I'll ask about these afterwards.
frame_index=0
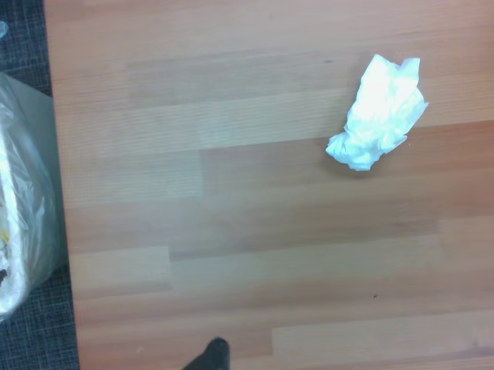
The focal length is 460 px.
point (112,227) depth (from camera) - 42.0cm
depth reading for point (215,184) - 41.8cm
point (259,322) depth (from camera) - 42.2cm
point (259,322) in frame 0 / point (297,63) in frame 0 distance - 23.7cm
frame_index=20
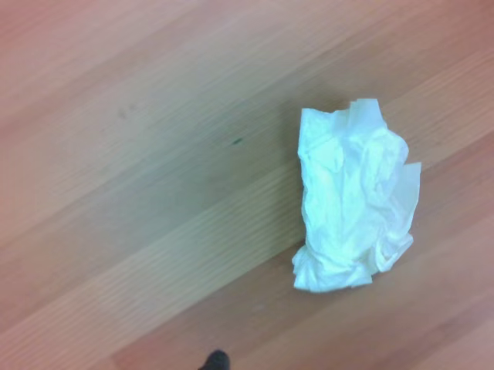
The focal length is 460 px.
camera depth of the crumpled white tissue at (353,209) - 21.6cm
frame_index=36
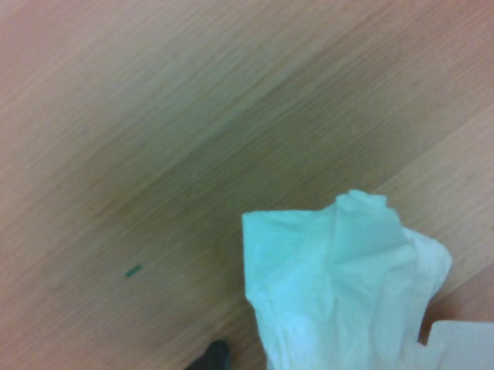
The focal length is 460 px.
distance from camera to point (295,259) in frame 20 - 23.4cm
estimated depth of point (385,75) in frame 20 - 25.1cm
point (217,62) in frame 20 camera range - 24.8cm
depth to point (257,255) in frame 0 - 42.0cm
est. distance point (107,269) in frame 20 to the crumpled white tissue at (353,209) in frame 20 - 13.0cm
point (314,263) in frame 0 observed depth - 42.0cm
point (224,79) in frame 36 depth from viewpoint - 12.4cm
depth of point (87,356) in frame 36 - 13.3cm
